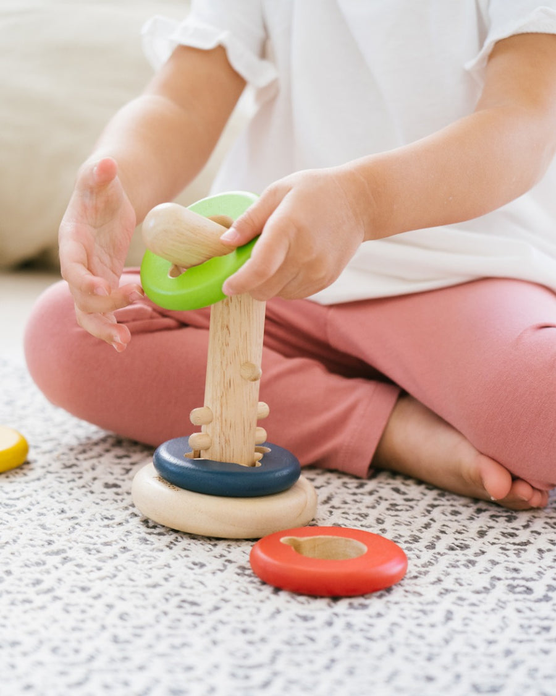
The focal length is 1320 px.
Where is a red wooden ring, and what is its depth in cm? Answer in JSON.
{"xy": [328, 562], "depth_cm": 69.0}
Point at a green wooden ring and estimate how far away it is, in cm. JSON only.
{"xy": [203, 273], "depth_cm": 72.3}
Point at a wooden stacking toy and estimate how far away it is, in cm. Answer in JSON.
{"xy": [232, 407], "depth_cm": 76.6}
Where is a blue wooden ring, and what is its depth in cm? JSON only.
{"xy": [227, 472], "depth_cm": 74.5}
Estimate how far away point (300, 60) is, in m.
0.96
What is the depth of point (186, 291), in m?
0.72
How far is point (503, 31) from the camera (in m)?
0.85
